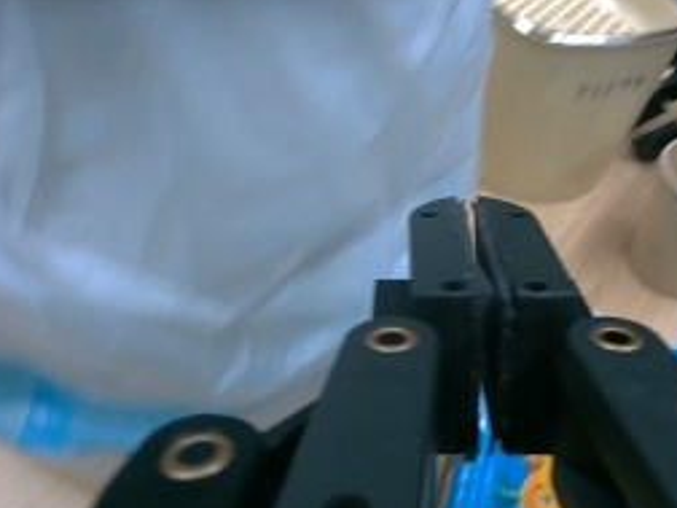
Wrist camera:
Find the perforated canister. Give the pixel, then the depth in cm.
=> 578,68, 32.6 centimetres
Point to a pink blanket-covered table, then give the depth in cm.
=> Not in frame.
Given 15 centimetres, is the surface at 519,380 nearer the camera than that? Reply YES or NO.
=> YES.
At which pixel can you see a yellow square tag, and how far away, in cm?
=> No yellow square tag in view.
